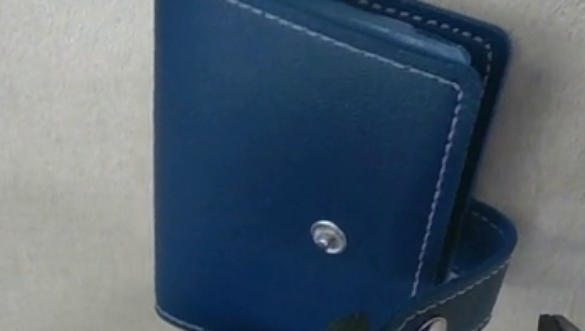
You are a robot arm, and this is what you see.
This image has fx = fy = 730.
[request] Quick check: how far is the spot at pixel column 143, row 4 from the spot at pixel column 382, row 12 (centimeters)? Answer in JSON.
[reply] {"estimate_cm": 6.3}
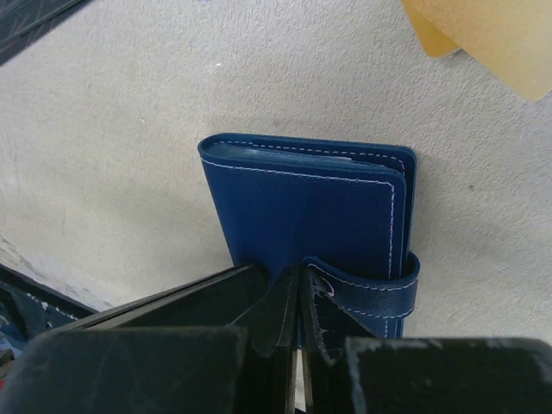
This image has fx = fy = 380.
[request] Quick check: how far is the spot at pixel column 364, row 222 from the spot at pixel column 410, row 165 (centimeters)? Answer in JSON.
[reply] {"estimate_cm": 2.4}
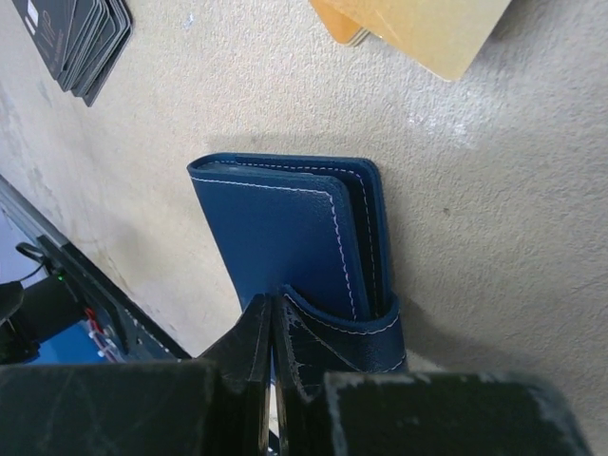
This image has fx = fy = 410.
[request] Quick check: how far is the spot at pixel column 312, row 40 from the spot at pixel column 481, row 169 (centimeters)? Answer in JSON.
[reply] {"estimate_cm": 5.2}
